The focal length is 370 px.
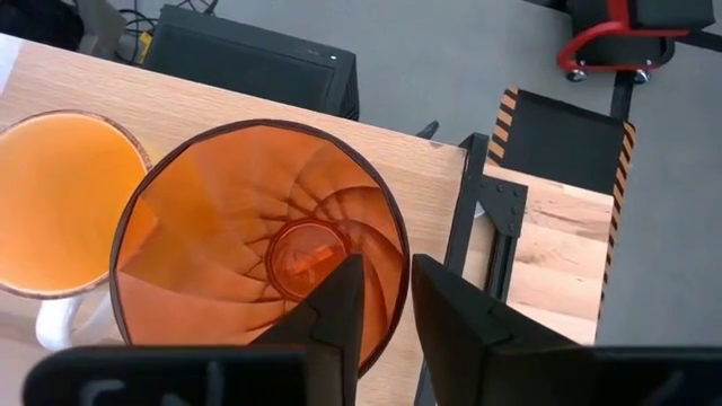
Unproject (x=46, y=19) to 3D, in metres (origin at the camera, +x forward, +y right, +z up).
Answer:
(1.154, -0.985, 0.588)

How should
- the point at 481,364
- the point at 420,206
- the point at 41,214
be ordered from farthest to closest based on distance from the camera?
the point at 420,206, the point at 41,214, the point at 481,364

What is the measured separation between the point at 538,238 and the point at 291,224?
1.207 ft

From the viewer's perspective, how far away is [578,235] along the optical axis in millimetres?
426

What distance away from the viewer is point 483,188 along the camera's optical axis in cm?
40.5

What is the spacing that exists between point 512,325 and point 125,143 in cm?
17.6

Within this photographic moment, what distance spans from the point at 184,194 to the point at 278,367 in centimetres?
10.4

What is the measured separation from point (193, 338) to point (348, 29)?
145.9 centimetres

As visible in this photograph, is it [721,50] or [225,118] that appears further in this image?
[721,50]

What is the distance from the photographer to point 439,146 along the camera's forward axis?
28.0cm

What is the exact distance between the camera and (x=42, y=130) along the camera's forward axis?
16.7 cm

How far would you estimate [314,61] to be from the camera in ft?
2.73

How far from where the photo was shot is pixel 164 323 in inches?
4.48

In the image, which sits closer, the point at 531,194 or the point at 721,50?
the point at 531,194

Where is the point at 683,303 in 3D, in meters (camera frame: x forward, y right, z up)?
(1.356, 1.215, -0.368)

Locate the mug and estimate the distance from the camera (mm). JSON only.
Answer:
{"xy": [56, 203], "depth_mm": 169}

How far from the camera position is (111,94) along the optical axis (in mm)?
290

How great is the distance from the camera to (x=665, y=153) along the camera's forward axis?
1.45m
